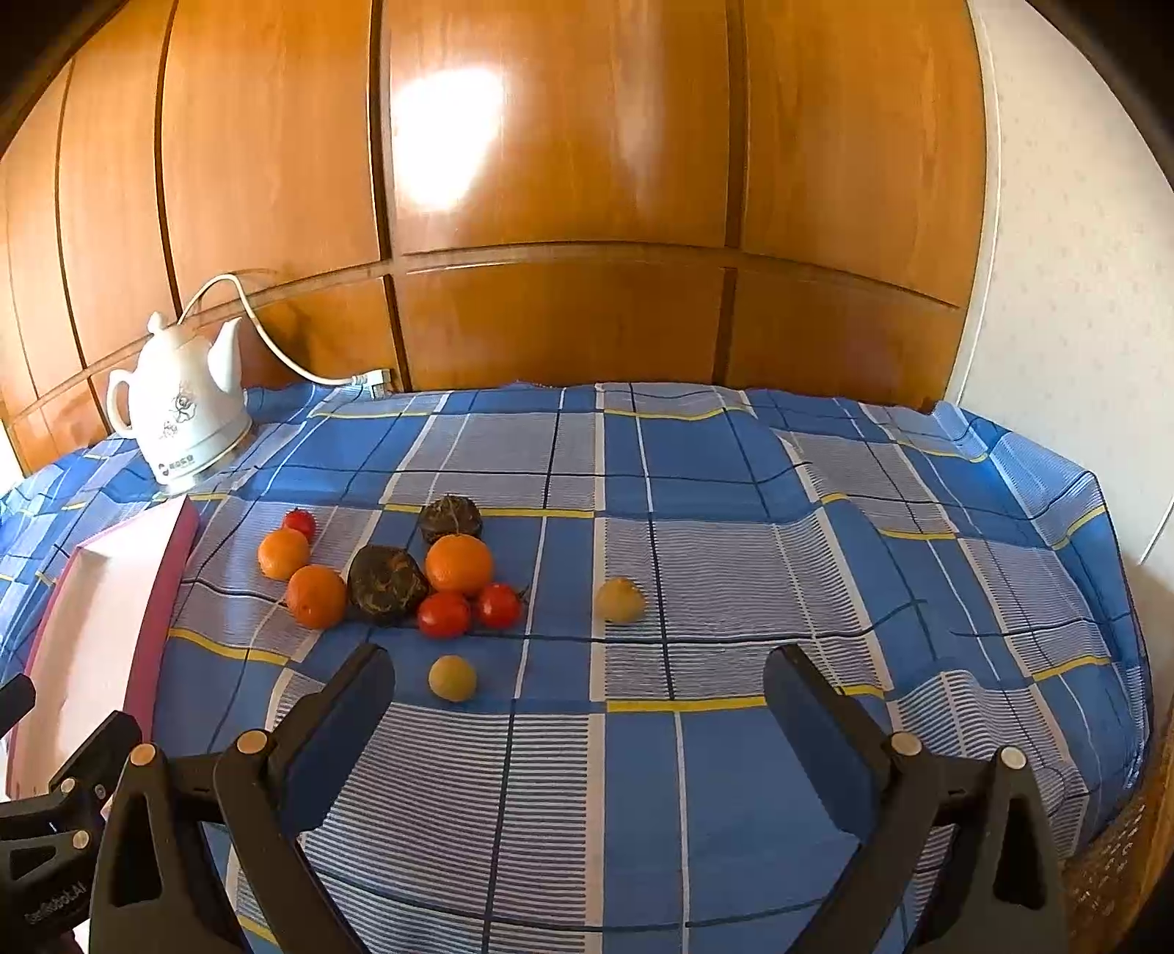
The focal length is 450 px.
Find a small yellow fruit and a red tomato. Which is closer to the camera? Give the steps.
Small yellow fruit: at (450, 677), depth ≈ 20.7 cm
Red tomato: at (442, 617), depth ≈ 23.7 cm
Depths: 20.7 < 23.7
Closer: small yellow fruit
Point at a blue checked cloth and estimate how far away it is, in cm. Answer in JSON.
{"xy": [617, 796], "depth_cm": 17.1}
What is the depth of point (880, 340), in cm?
46.9
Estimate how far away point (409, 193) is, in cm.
37.9
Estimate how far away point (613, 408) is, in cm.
45.7
